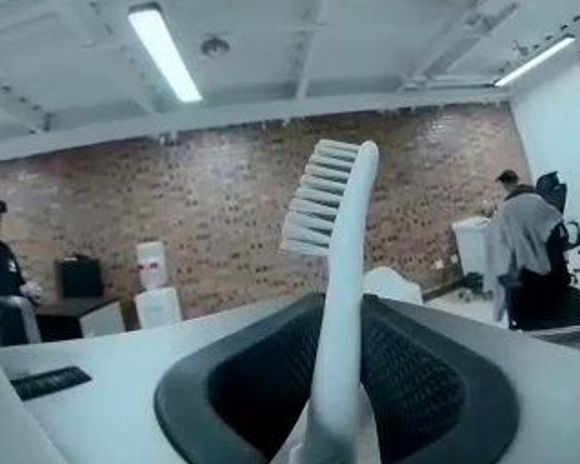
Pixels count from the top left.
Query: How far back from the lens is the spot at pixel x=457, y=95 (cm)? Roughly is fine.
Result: 469 cm
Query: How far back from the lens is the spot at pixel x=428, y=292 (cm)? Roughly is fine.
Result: 476 cm
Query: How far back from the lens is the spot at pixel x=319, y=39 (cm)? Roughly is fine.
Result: 292 cm
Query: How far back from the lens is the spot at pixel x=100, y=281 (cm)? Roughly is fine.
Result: 389 cm
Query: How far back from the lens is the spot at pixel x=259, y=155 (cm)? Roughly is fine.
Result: 441 cm
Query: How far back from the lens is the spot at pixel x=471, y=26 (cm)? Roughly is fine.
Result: 249 cm
